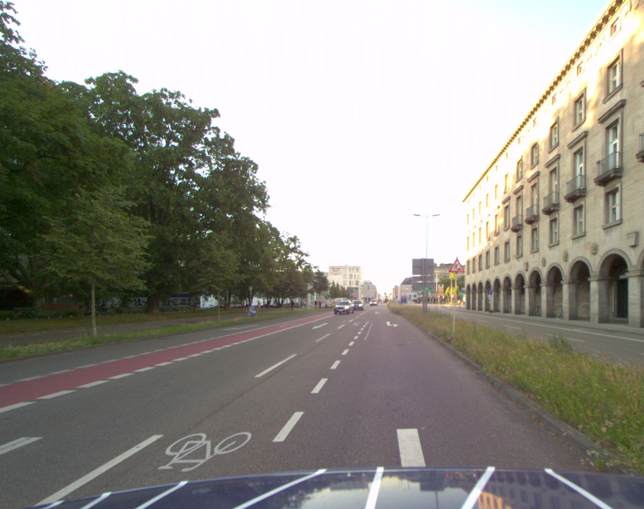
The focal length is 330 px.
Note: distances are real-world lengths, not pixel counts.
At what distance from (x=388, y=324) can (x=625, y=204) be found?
1629 cm

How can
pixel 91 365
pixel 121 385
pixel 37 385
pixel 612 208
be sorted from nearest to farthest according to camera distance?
pixel 121 385 → pixel 37 385 → pixel 91 365 → pixel 612 208

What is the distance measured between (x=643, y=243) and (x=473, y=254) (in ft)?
119

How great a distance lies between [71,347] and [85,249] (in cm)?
408

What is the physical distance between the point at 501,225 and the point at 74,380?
42105mm

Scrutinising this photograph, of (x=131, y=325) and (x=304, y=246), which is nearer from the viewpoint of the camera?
(x=131, y=325)

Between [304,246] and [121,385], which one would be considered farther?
[304,246]

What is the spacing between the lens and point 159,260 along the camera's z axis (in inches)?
1222

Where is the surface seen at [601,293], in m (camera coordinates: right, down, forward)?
(18.92, 2.44, 19.01)

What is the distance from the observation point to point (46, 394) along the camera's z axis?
7.11 metres

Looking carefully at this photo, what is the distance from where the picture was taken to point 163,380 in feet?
25.5

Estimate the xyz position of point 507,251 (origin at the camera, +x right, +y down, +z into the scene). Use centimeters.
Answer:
(2248, -53, 3669)

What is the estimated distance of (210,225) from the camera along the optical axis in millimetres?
29416

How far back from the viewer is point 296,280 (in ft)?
142

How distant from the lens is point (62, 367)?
10517mm

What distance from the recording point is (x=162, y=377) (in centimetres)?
809

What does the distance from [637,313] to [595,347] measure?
9816mm

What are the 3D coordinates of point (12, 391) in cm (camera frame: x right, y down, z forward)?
(-615, 287, 757)

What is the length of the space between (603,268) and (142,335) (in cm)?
2828

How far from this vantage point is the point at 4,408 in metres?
6.26

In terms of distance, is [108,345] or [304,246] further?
[304,246]

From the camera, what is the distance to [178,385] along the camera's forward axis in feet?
23.5

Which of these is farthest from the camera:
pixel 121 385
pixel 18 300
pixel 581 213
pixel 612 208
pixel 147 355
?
pixel 18 300
